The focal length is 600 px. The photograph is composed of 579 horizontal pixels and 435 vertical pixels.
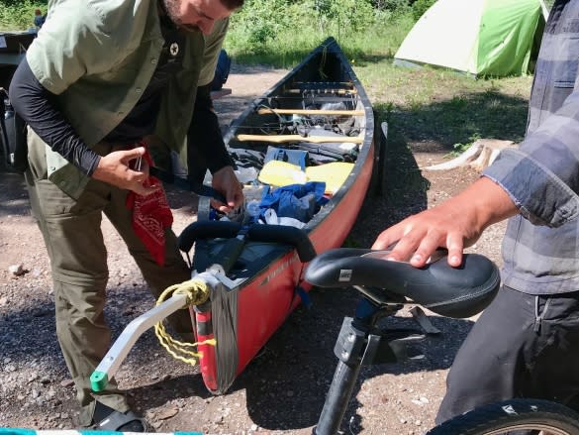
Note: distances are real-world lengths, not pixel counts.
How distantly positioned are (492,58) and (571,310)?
11060 millimetres

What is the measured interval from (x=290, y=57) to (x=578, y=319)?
45.5 ft

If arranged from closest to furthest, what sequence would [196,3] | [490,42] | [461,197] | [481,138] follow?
[461,197] → [196,3] → [481,138] → [490,42]

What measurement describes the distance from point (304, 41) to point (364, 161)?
12.8 m

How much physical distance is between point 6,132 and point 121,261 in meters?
2.33

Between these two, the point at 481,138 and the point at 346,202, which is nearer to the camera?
the point at 346,202

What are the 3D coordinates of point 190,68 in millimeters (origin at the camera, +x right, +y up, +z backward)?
(-439, 658, -2642)

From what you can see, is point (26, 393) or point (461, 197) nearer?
point (461, 197)

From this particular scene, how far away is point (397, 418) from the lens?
315 cm

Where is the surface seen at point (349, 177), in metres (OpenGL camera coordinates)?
(0.44, 0.29, -4.41)

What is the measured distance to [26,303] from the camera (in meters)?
4.13

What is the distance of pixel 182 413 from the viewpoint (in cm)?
317

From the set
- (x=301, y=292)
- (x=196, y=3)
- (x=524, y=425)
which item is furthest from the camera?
(x=301, y=292)

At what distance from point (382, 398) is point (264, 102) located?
4099 millimetres

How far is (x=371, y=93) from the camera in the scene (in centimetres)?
1096

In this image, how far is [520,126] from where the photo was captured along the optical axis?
895 cm

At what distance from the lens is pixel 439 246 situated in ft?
3.76

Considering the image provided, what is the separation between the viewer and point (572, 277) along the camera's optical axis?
1730mm

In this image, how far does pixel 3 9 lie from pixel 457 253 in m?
21.3

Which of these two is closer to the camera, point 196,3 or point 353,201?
point 196,3

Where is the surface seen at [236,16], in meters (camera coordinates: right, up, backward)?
(-1.78, 6.69, -19.92)

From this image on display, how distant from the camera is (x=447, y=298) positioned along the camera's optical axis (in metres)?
1.20

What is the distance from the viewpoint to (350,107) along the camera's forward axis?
750 cm
